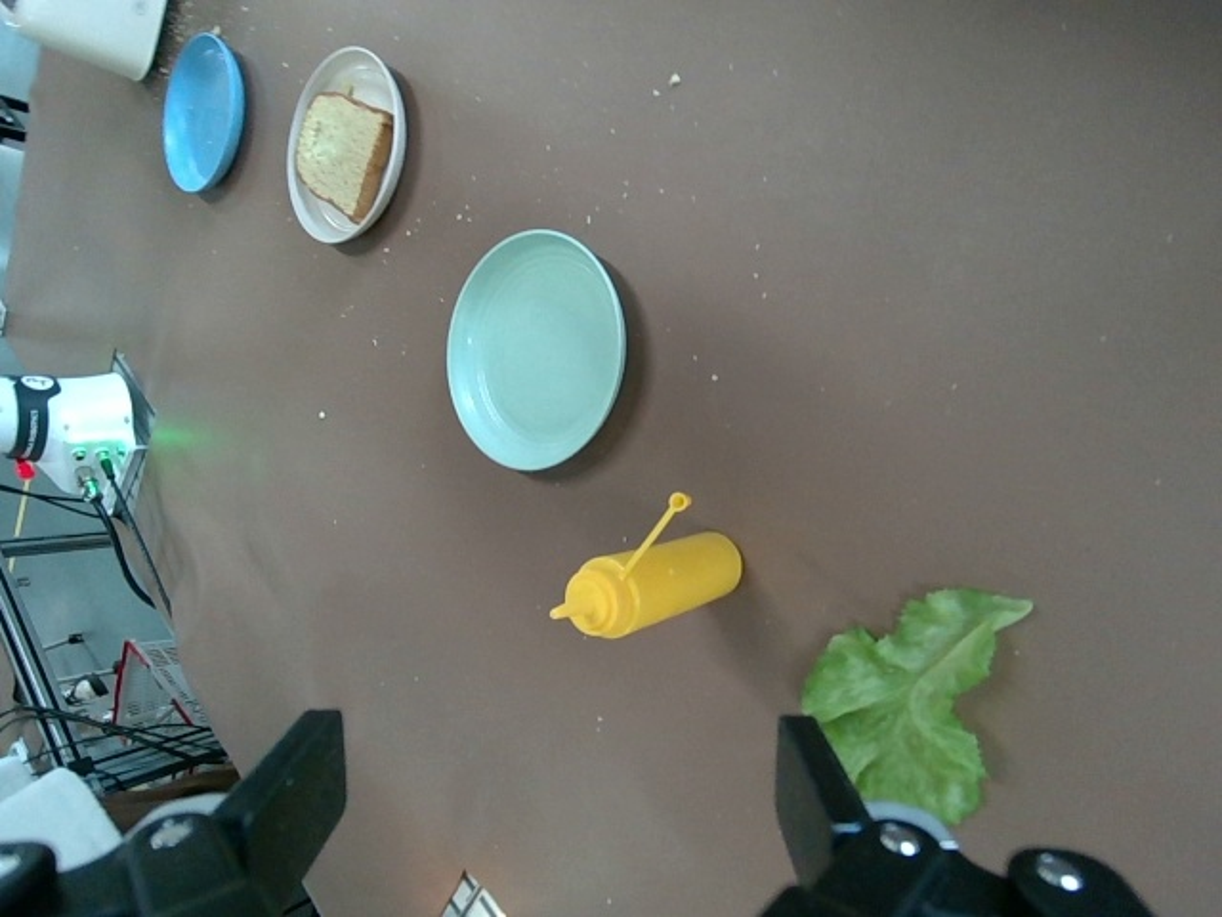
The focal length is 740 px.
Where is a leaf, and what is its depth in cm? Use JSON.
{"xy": [881, 696], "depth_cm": 45.7}
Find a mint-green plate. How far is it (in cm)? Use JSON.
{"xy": [537, 352], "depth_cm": 63.2}
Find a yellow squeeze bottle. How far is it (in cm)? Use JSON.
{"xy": [621, 593], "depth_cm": 41.7}
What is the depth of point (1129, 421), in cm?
38.9
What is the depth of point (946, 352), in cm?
44.3
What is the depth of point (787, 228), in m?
0.502
